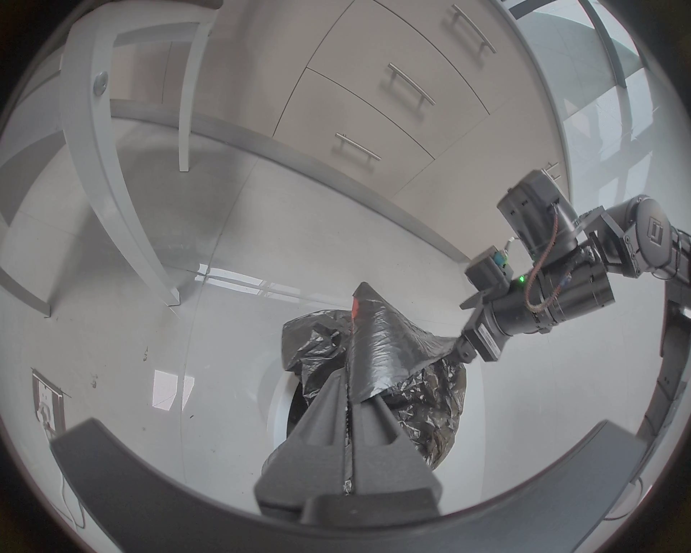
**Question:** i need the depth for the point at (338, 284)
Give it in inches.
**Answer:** 20.9

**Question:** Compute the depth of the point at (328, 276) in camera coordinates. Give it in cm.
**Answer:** 52.2

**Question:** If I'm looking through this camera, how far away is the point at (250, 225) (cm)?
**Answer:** 43.8

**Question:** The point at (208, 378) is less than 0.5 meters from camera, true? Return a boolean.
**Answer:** True

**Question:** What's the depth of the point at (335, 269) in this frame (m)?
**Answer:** 0.547

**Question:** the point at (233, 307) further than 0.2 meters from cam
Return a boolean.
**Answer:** True

